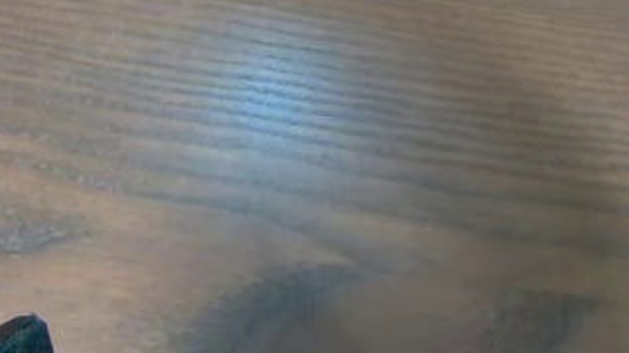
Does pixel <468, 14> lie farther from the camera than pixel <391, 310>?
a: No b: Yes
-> b
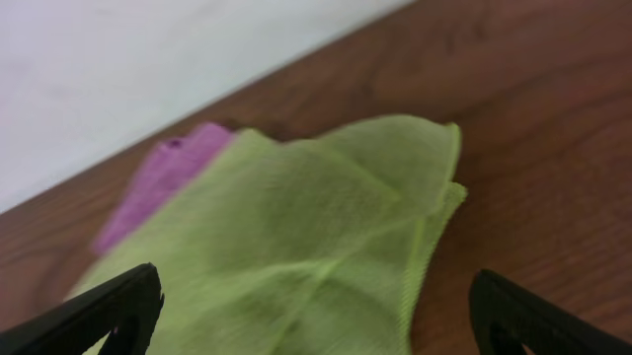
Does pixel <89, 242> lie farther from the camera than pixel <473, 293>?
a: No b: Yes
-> b
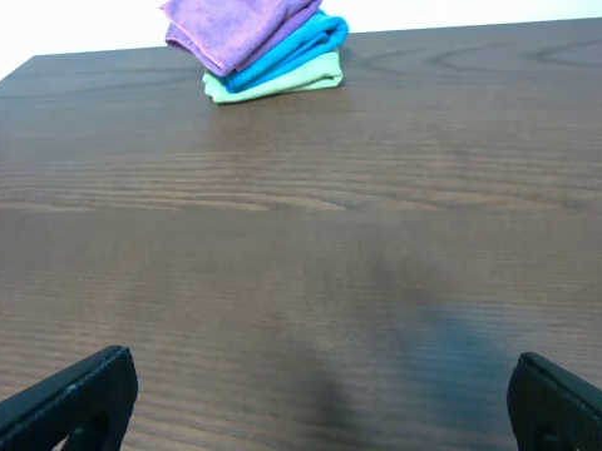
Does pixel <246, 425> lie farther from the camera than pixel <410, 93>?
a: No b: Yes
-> a
